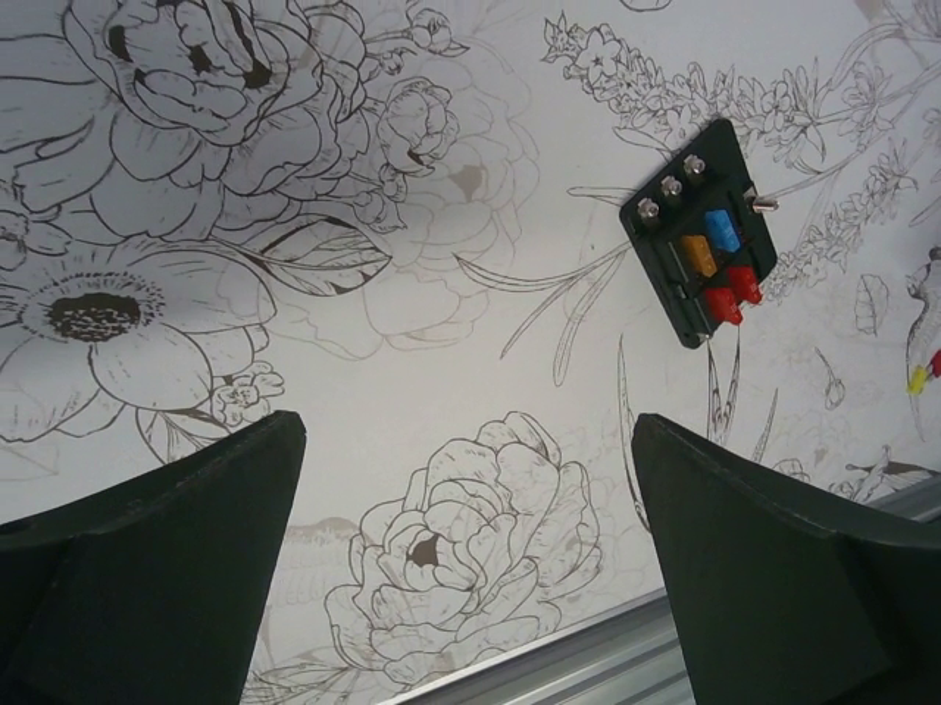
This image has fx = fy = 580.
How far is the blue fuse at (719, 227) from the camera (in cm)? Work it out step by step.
Real size ≈ 1.9 cm
Opposite edges: (714, 210), (728, 251)
Size in pixels = √((728 − 714)² + (251 − 210)²) = 43 px
Depth = focal length × real size ÷ size in pixels = 580 × 1.9 ÷ 43 = 25.6 cm
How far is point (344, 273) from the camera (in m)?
0.200
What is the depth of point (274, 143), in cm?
17.9
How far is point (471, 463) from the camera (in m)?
0.246
